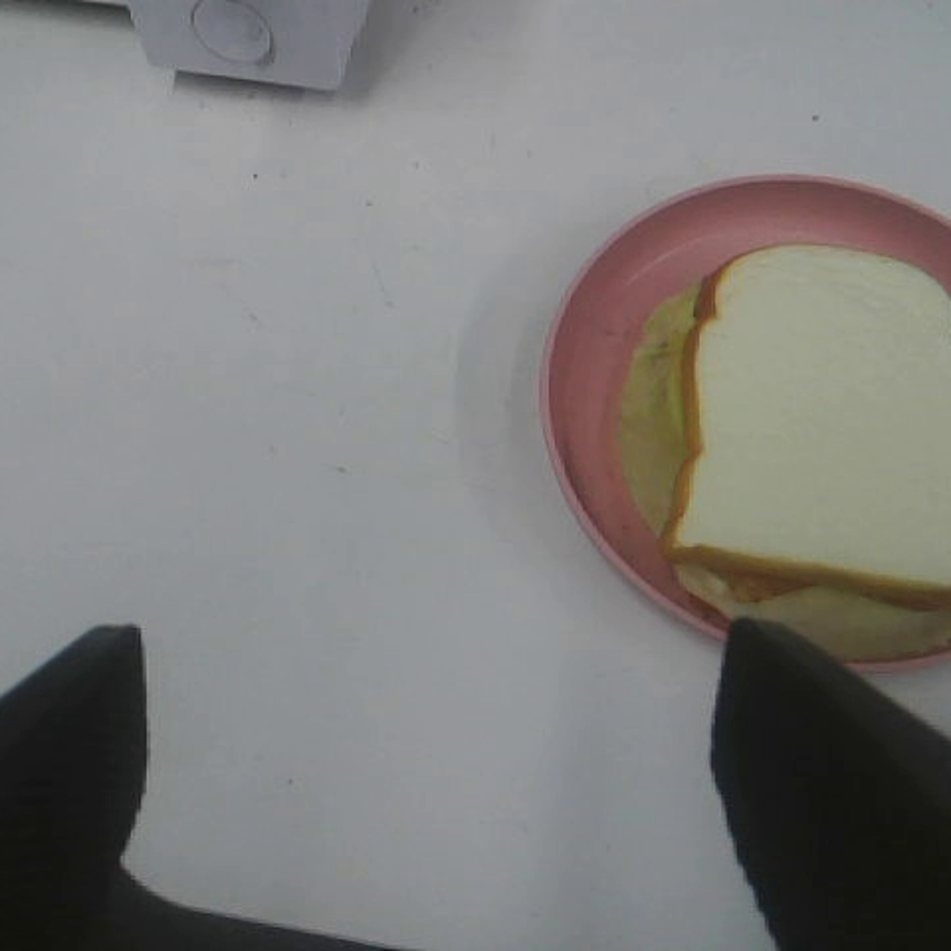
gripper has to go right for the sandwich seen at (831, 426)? yes
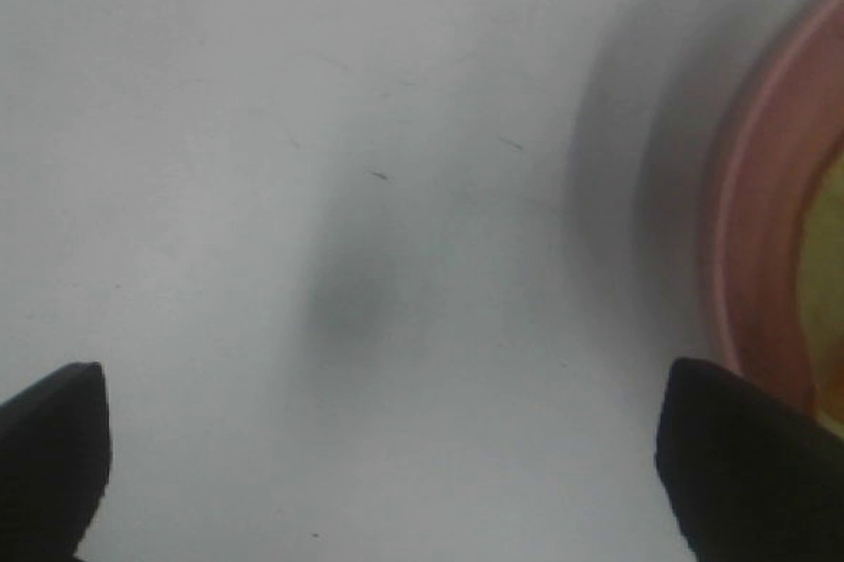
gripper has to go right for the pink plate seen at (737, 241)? yes
